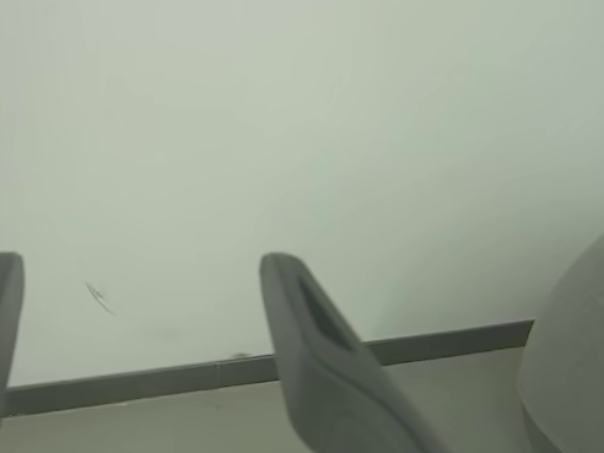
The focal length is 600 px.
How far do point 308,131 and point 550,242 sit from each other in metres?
0.41

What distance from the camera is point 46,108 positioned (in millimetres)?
594

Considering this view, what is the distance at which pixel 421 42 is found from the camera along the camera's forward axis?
722mm

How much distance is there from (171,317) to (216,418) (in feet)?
0.47

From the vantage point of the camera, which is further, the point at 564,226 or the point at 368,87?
the point at 564,226

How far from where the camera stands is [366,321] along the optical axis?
88.2cm

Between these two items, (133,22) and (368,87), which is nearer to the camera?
(133,22)

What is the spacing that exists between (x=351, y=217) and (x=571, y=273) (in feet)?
0.79

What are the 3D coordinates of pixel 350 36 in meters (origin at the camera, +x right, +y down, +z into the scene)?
(0.052, -0.210, 0.686)

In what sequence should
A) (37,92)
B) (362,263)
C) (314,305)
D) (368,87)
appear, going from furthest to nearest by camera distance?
(362,263) > (368,87) > (37,92) > (314,305)

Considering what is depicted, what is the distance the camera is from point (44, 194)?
2.075 ft

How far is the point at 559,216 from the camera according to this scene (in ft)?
3.01

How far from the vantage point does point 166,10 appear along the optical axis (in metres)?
0.60

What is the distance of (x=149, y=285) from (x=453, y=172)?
0.41 metres

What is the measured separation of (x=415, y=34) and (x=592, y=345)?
0.36 metres

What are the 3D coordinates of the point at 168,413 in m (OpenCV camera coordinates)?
(-0.173, 0.245, 0.786)

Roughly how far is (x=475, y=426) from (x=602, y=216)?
344 mm

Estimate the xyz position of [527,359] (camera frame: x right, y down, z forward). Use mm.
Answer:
(238, 143, 737)

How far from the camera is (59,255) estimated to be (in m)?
0.67

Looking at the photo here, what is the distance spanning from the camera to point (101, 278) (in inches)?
27.73

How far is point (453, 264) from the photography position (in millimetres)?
891

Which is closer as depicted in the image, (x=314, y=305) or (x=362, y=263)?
(x=314, y=305)

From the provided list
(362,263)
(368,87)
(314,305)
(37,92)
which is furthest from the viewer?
(362,263)
